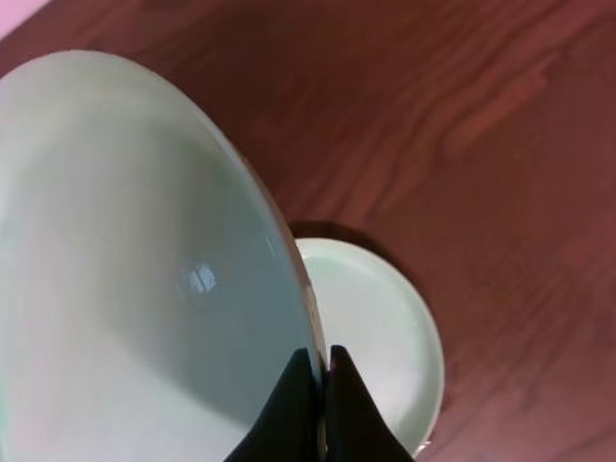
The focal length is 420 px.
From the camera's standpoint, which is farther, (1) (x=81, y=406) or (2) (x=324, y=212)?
(2) (x=324, y=212)

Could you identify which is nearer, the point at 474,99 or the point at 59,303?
the point at 59,303

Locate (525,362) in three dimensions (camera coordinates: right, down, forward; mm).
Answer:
(158, 96, 299)

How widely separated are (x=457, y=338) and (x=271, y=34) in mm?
291

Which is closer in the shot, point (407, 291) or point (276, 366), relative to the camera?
point (276, 366)

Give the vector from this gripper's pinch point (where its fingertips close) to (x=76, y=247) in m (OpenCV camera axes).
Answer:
(-0.080, -0.029, 0.048)

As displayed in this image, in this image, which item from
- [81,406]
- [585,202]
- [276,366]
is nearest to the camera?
[276,366]

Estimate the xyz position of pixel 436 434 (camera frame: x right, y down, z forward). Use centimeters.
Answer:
(9.4, 14.8, 30.0)

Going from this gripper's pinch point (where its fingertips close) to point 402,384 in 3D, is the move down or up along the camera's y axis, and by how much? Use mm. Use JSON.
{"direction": "down", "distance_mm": 78}

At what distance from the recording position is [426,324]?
11.97 inches

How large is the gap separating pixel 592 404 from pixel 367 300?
0.568ft

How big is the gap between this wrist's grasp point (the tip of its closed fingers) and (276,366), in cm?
1.3

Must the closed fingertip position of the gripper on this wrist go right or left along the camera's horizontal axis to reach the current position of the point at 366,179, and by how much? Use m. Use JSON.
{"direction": "right", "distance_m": 0.045}

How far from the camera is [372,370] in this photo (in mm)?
309

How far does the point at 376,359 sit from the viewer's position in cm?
31.0

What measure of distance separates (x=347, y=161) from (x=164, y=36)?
0.657ft

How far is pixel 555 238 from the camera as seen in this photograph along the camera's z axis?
0.306m

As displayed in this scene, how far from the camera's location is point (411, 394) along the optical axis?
0.996ft

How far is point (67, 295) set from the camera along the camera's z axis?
14.6 centimetres

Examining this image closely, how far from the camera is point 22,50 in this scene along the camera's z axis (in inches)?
15.17

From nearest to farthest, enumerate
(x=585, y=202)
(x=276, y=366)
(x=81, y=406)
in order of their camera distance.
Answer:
1. (x=276, y=366)
2. (x=81, y=406)
3. (x=585, y=202)

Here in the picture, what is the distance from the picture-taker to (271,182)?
340 millimetres

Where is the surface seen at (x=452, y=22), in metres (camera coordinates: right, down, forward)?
(0.119, -0.171, 0.337)

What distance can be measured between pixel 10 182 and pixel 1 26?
33.6cm

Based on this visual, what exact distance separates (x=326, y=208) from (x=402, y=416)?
16.5cm

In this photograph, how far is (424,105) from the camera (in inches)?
13.06

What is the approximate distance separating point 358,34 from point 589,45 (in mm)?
182
